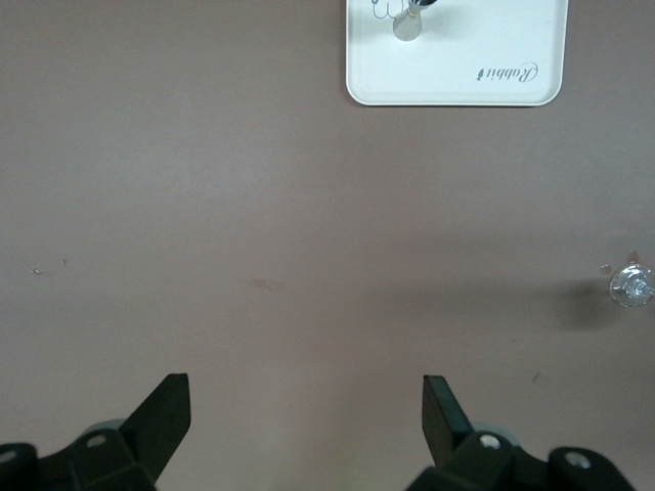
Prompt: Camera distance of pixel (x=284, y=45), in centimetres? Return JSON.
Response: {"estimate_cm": 56.7}

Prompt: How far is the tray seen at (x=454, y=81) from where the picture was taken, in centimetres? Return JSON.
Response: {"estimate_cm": 57.0}

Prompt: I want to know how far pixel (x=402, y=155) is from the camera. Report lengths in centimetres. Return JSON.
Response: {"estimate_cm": 58.8}

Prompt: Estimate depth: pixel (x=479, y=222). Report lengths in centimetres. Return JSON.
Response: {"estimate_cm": 60.1}

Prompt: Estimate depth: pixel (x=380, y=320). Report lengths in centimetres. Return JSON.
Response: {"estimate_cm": 62.4}

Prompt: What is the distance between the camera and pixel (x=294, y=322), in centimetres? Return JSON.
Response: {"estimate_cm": 62.6}

